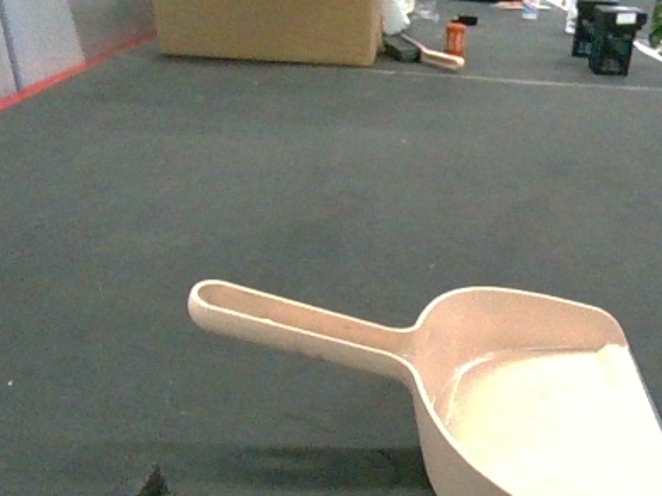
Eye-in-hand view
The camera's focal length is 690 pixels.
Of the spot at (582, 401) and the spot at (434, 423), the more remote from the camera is the spot at (582, 401).
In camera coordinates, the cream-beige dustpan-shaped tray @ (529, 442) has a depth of 0.397 m.
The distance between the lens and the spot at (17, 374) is 0.481 m.
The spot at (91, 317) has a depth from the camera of 0.550 m.
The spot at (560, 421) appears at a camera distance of 0.414 m.
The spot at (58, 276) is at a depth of 0.619 m.
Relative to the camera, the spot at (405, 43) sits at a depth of 1.655 m.
